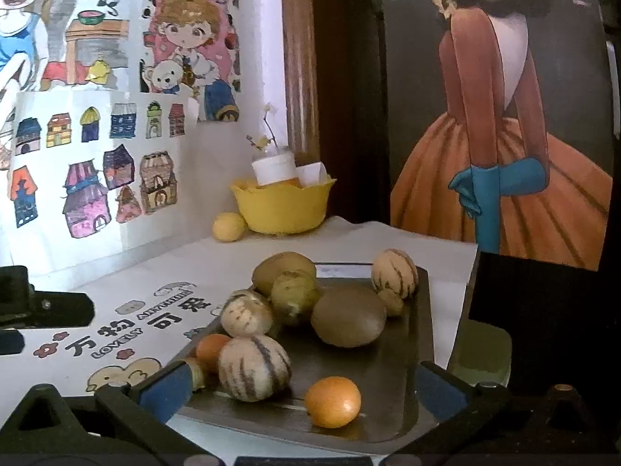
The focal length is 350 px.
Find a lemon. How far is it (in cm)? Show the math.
Pixel: (229, 226)
Edge pixels: (212, 227), (245, 227)
Apparent size = 245 - 212 = 33 px
Real size: about 6.4 cm
Depth = focal length * real size / apparent size = 350 * 6.4 / 33 = 67.9 cm
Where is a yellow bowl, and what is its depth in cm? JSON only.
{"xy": [281, 203], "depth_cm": 60.8}
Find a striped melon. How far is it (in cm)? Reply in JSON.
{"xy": [253, 367], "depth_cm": 22.6}
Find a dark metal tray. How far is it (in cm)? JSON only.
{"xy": [392, 406], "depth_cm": 22.2}
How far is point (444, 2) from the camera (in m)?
0.607
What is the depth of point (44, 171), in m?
0.366
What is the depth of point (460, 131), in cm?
73.5
